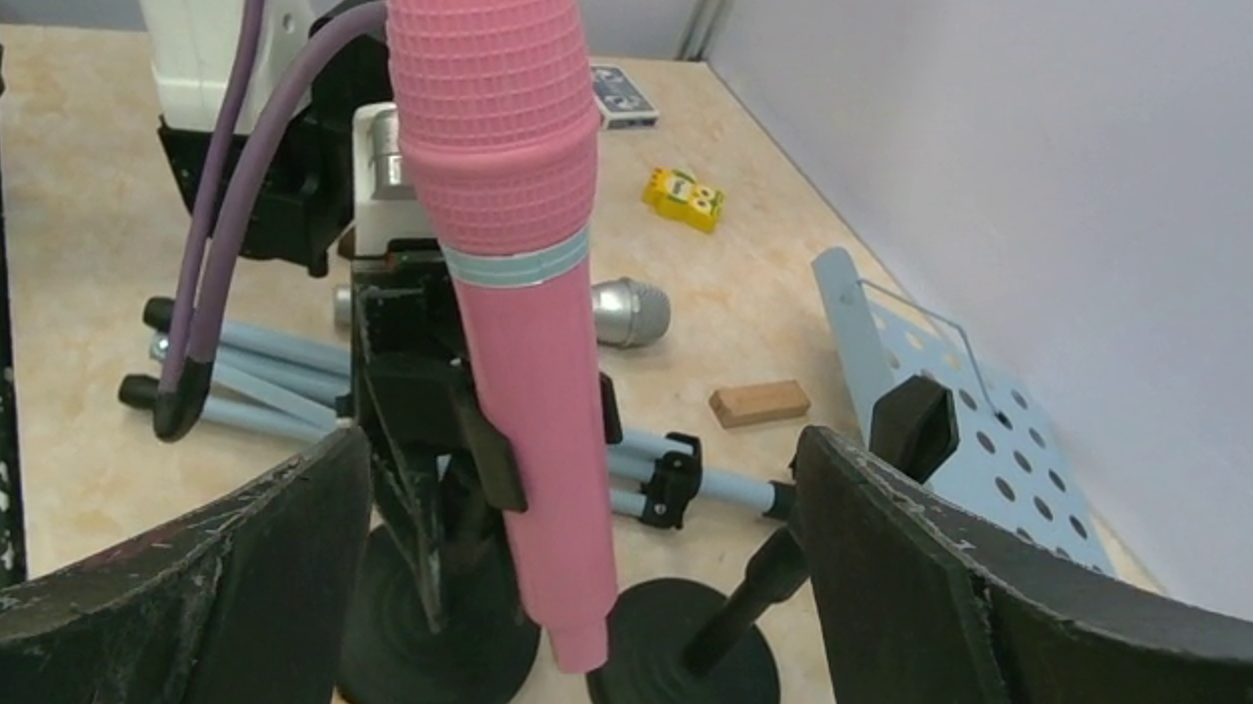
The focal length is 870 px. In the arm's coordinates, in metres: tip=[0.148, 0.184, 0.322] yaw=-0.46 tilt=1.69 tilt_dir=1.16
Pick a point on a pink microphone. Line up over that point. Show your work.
Pink microphone: at (491, 77)
Spot straight below the gripper: below the picture
Gap right in the picture ≈ -0.030 m
Gap up in the picture ≈ 0.070 m
Picture right, in the arm's axes = (cos(yaw), sin(yaw)) = (cos(-0.46), sin(-0.46)) = (0.896, -0.444)
Picture up, in the arm's axes = (-sin(yaw), cos(yaw)) = (0.444, 0.896)
Move = gap right × picture right + gap up × picture up = -0.030 × (0.896, -0.444) + 0.070 × (0.444, 0.896) = (0.004, 0.076) m
Target = tip + move = (0.148, 0.184) + (0.004, 0.076) = (0.152, 0.260) m
Length of the move = √(0.004² + 0.076²) = 0.076 m
Lined up before moving (within 0.02 m)? 0.076 ≥ 0.02, so no
